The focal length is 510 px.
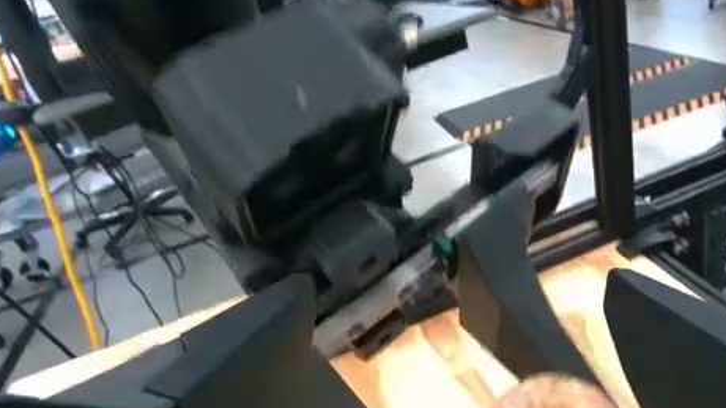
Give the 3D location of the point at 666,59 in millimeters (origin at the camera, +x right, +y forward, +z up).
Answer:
(1837, 2883, 878)

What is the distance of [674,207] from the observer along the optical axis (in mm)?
586

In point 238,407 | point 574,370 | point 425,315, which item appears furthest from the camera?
point 425,315

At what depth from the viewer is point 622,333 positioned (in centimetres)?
9.3

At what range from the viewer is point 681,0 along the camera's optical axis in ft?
12.959

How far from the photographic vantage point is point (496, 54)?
4.055 meters

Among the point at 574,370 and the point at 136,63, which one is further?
the point at 136,63

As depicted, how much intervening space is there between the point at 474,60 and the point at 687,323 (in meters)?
4.221

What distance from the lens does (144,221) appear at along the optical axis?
274.0cm

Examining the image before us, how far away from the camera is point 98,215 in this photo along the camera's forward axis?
284.5 cm

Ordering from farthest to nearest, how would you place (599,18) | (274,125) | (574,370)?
(599,18) > (574,370) > (274,125)

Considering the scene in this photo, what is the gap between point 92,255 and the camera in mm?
2751

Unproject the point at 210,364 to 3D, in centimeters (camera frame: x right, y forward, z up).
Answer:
(-1.9, 6.7, -2.0)

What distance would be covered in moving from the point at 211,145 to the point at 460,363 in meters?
0.443

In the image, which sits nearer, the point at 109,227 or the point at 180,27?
the point at 180,27

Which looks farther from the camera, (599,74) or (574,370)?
(599,74)

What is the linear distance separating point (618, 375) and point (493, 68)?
3.598 m

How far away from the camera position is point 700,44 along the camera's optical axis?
2971mm

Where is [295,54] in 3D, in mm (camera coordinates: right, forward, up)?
(-15, 117, 34)

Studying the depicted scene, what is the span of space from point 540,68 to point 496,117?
2.808 feet

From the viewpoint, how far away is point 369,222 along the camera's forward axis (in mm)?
148

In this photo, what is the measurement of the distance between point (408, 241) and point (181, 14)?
0.096 m

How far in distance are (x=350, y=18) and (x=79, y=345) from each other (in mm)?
2330
